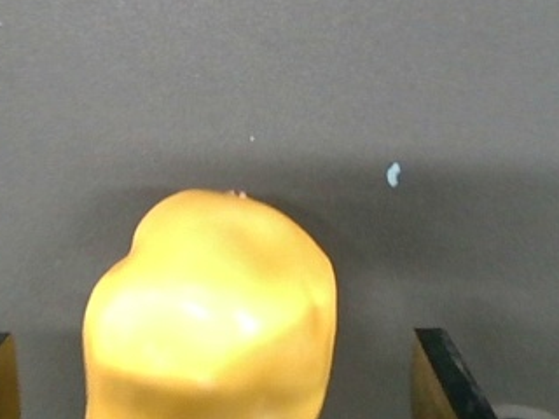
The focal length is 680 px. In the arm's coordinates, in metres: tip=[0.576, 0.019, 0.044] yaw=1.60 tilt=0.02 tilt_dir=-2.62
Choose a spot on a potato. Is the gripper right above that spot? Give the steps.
Potato: at (212, 372)
Where the gripper would land: (216, 375)
Offset right in the picture ~ 0.000 m
Offset up in the picture ~ 0.006 m
Picture right, in the arm's axes = (cos(yaw), sin(yaw)) = (cos(1.60), sin(1.60)) = (-0.029, 1.000)
Picture up, in the arm's axes = (-sin(yaw), cos(yaw)) = (-1.000, -0.029)
Move = offset right * picture right + offset up * picture up = 0.000 * (-0.029, 1.000) + 0.006 * (-1.000, -0.029) = (-0.006, 0.000) m
Goal = tip + move = (0.576, 0.019) + (-0.006, 0.000) = (0.570, 0.019) m
Length of the move = sqrt((-0.006)**2 + 0.000**2) = 0.006 m
Lined up (within 0.02 m)? 0.006 < 0.02, so yes
